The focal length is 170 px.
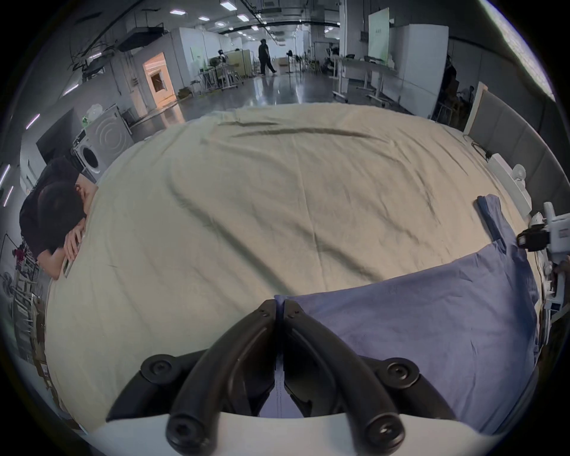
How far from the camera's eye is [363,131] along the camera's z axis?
1.150 ft

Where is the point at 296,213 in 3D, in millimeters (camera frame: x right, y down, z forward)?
(14, -20, 212)

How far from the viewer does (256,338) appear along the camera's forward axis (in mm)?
68

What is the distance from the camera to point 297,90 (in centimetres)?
264.4

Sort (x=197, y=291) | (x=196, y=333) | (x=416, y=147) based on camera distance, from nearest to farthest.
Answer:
(x=196, y=333) < (x=197, y=291) < (x=416, y=147)

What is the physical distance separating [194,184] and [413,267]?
35.3cm

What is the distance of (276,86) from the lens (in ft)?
9.928

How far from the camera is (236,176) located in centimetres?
26.7

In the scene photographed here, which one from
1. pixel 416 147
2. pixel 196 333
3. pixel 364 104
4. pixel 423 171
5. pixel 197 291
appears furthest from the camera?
pixel 364 104

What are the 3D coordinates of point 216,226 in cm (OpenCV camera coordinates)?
(-8.9, -0.2, 20.8)

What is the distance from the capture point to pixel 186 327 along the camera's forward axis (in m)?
0.139

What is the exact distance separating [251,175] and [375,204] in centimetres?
19.8

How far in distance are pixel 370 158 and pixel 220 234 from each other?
29.1 centimetres

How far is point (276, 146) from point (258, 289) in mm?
275

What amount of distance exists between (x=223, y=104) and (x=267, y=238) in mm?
3501

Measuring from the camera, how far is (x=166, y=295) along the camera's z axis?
0.158 metres

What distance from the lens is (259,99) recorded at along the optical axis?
7.917 feet

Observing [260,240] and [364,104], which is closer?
[260,240]

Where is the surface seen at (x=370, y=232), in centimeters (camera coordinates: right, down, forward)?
(10.5, 0.4, 19.0)

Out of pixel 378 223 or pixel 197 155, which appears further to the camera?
pixel 197 155

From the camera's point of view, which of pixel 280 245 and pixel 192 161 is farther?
pixel 192 161

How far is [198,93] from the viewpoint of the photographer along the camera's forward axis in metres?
3.815

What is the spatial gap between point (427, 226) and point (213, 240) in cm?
29.6
